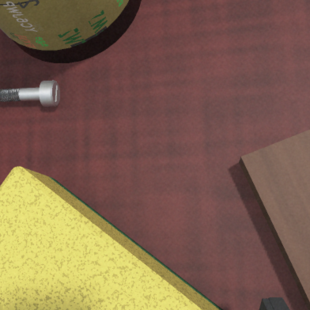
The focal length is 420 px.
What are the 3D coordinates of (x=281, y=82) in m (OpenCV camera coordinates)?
(0.049, -0.029, 0.176)

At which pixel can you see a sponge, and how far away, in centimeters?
(64, 272), 13.6 centimeters

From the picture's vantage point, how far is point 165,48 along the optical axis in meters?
0.184

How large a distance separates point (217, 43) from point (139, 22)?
0.035 metres

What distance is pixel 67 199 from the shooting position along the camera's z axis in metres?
0.148

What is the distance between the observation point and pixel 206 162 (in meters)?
0.174

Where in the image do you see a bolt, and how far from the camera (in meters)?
(43,93), 0.176 meters

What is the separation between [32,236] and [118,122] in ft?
0.209

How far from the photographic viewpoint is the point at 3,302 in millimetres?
137

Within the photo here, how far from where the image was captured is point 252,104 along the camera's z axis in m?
0.176

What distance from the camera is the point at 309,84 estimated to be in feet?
0.572

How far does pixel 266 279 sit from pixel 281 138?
53 millimetres

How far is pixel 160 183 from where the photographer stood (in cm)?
17.4

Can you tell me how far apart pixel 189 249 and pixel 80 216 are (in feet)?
0.163

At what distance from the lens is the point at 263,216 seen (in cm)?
16.8

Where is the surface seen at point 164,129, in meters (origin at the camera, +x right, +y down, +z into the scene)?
(0.004, -0.011, 0.178)
